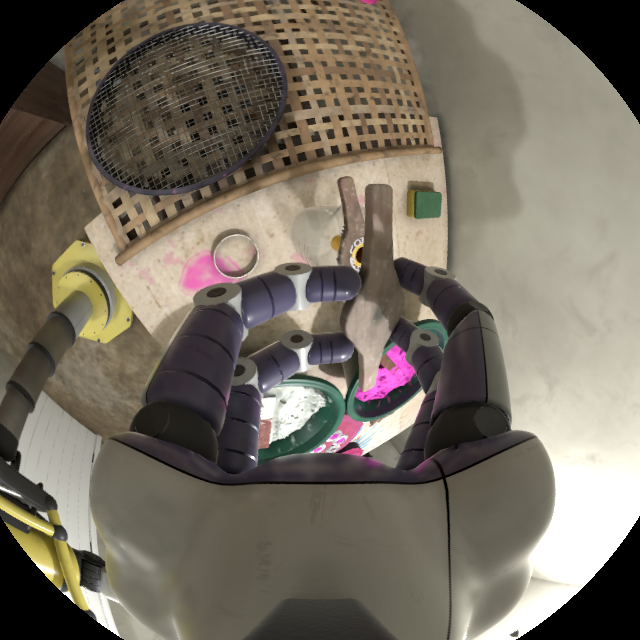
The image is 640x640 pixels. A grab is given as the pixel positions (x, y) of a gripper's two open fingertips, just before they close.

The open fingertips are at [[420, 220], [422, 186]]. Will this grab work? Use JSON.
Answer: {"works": true}

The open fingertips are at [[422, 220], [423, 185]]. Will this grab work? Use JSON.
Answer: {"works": true}

